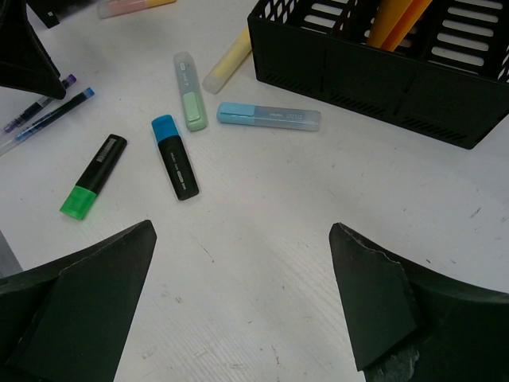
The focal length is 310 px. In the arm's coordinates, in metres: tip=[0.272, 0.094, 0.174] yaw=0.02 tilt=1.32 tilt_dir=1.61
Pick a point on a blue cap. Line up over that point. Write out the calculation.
Blue cap: at (163, 125)
Going straight down, the gripper lands at: (264, 282)
Offset right in the picture ≈ -0.113 m
Offset up in the picture ≈ 0.173 m
Picture right, in the arm's axes = (cos(yaw), sin(yaw)) = (cos(0.02), sin(0.02)) = (1.000, 0.020)
Picture up, in the arm's axes = (-sin(yaw), cos(yaw)) = (-0.020, 1.000)
Move = offset right × picture right + offset up × picture up = -0.113 × (1.000, 0.020) + 0.173 × (-0.020, 1.000) = (-0.116, 0.171) m
New position = tip + move = (0.272, 0.094) + (-0.116, 0.171) = (0.156, 0.265) m
Distance to move = √((-0.116)² + 0.171²) = 0.207 m
Lined up before the move (within 0.02 m)? 0.207 ≥ 0.02, so no
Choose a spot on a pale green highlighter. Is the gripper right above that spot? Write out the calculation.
Pale green highlighter: at (195, 114)
Going straight down, the gripper lands at: (264, 282)
Offset right in the picture ≈ -0.076 m
Offset up in the picture ≈ 0.185 m
Picture right, in the arm's axes = (cos(yaw), sin(yaw)) = (cos(0.02), sin(0.02)) = (1.000, 0.020)
Picture up, in the arm's axes = (-sin(yaw), cos(yaw)) = (-0.020, 1.000)
Move = offset right × picture right + offset up × picture up = -0.076 × (1.000, 0.020) + 0.185 × (-0.020, 1.000) = (-0.080, 0.183) m
New position = tip + move = (0.272, 0.094) + (-0.080, 0.183) = (0.192, 0.277) m
Distance to move = √((-0.080)² + 0.183²) = 0.200 m
Lined up (within 0.02 m)? 0.200 ≥ 0.02, so no
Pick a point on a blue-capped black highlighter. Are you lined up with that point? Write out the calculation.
Blue-capped black highlighter: at (170, 145)
Going straight down, the gripper lands at: (264, 282)
Offset right in the picture ≈ -0.101 m
Offset up in the picture ≈ 0.146 m
Picture right, in the arm's axes = (cos(yaw), sin(yaw)) = (cos(0.02), sin(0.02)) = (1.000, 0.020)
Picture up, in the arm's axes = (-sin(yaw), cos(yaw)) = (-0.020, 1.000)
Move = offset right × picture right + offset up × picture up = -0.101 × (1.000, 0.020) + 0.146 × (-0.020, 1.000) = (-0.104, 0.144) m
New position = tip + move = (0.272, 0.094) + (-0.104, 0.144) = (0.168, 0.238) m
Distance to move = √((-0.104)² + 0.144²) = 0.178 m
Lined up (within 0.02 m)? 0.178 ≥ 0.02, so no
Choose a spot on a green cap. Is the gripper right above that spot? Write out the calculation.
Green cap: at (80, 199)
Going straight down, the gripper lands at: (264, 282)
Offset right in the picture ≈ -0.196 m
Offset up in the picture ≈ 0.087 m
Picture right, in the arm's axes = (cos(yaw), sin(yaw)) = (cos(0.02), sin(0.02)) = (1.000, 0.020)
Picture up, in the arm's axes = (-sin(yaw), cos(yaw)) = (-0.020, 1.000)
Move = offset right × picture right + offset up × picture up = -0.196 × (1.000, 0.020) + 0.087 × (-0.020, 1.000) = (-0.198, 0.083) m
New position = tip + move = (0.272, 0.094) + (-0.198, 0.083) = (0.074, 0.177) m
Distance to move = √((-0.198)² + 0.083²) = 0.215 m
Lined up (within 0.02 m)? 0.215 ≥ 0.02, so no
